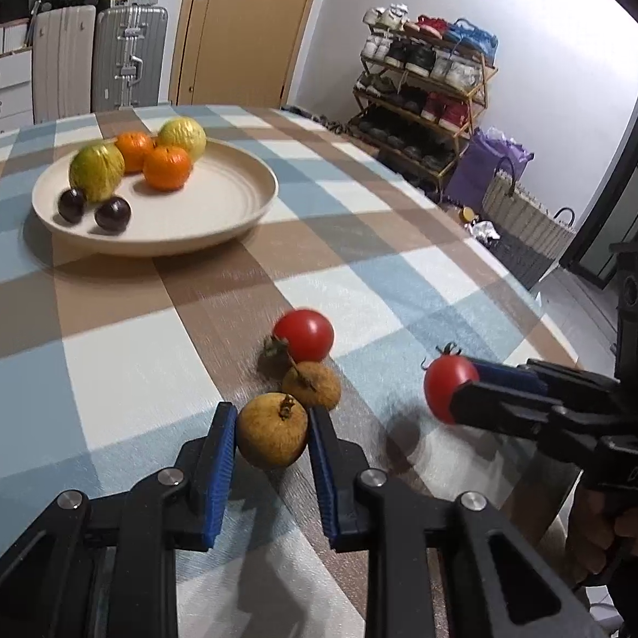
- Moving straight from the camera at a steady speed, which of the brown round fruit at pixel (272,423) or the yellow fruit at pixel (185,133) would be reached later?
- the yellow fruit
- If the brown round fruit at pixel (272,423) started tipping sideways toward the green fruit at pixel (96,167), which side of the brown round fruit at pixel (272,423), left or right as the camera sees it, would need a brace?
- left
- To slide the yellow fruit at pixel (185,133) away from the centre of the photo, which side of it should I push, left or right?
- right
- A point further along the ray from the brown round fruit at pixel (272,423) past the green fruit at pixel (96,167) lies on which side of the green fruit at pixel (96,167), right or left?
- left
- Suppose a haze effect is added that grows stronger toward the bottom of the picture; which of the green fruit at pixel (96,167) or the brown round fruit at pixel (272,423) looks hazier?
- the brown round fruit
